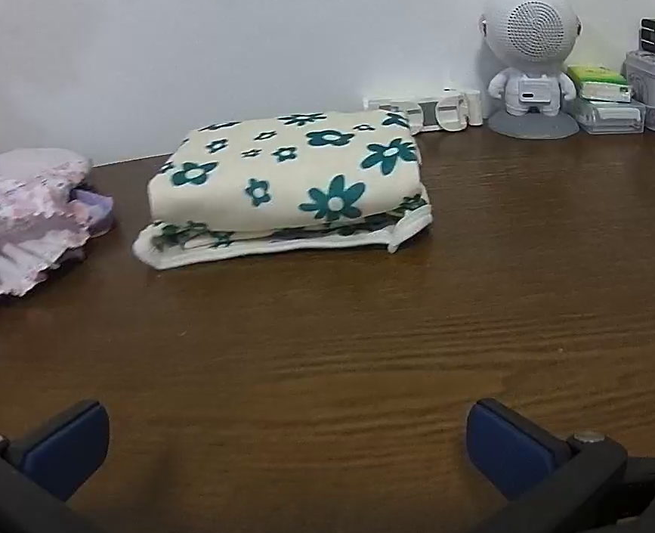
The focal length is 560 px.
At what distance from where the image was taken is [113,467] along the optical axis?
19.4 centimetres

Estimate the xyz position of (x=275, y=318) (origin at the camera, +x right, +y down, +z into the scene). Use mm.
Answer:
(-25, 25, 269)

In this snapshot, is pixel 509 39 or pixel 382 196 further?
pixel 509 39

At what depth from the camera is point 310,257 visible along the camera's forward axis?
318 millimetres

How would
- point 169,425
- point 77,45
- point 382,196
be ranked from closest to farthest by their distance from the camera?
point 169,425 < point 382,196 < point 77,45

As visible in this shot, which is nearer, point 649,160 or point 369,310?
point 369,310

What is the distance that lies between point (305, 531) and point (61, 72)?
52.7 cm

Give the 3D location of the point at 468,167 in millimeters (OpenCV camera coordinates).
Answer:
(105, -73, 407)

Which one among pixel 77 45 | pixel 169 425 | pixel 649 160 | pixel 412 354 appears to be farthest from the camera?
pixel 77 45

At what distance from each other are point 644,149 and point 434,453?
1.164 ft

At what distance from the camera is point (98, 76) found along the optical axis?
1.703ft

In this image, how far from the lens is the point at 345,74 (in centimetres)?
51.2

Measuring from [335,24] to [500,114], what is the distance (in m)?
0.172

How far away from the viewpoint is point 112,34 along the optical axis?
0.497 meters

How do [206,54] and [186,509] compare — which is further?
[206,54]

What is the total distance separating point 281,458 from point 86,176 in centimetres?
41.2

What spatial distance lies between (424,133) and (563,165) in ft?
0.458

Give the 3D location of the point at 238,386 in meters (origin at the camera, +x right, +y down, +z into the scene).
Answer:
(-0.037, 0.050, 0.229)

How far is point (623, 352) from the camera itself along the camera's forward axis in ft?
0.700

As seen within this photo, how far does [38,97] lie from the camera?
1.741 ft

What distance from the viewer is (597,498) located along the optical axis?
0.073 metres

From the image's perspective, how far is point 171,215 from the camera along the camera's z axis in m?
0.318

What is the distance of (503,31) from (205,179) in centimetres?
28.1
